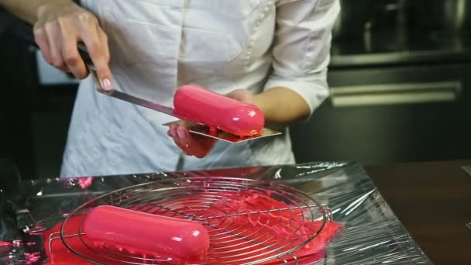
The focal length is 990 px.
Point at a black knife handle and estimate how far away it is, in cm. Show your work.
Position in the image: (30, 40)
Edges: (12, 28), (91, 57)
Size in pixels = sqrt((91 - 12)**2 + (57 - 28)**2) = 84 px
True size ~ 12.0 cm
Distance = focal length * true size / size in pixels = 990 * 12.0 / 84 = 141.4 cm
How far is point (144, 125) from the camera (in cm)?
138.2
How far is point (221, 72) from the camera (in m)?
1.357
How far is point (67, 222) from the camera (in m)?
1.121
